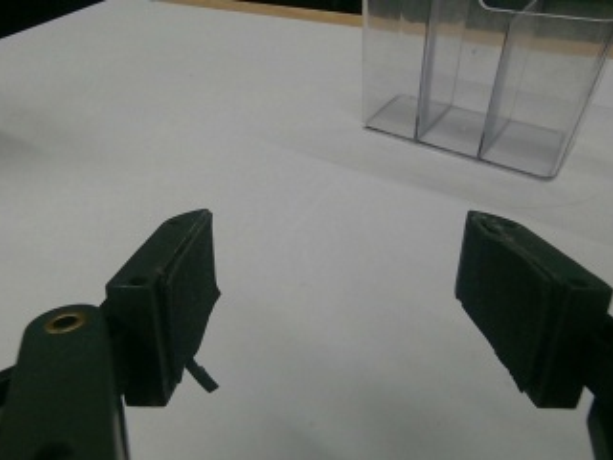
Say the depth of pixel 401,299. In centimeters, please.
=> 18.6cm.
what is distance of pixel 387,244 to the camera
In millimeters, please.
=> 211mm.
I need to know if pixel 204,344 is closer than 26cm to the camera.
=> Yep.
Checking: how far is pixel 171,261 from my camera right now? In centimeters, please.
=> 7.9cm.
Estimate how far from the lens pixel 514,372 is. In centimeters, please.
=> 8.4cm.
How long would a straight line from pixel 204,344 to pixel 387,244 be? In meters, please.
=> 0.101m.
